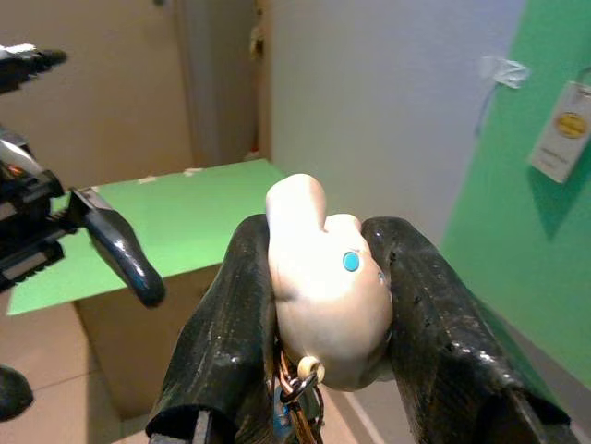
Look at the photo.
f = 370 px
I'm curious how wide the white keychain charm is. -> Somewhere near 0.024 m.
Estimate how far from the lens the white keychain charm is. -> I'd say 0.070 m.
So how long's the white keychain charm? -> Somewhere around 0.050 m.
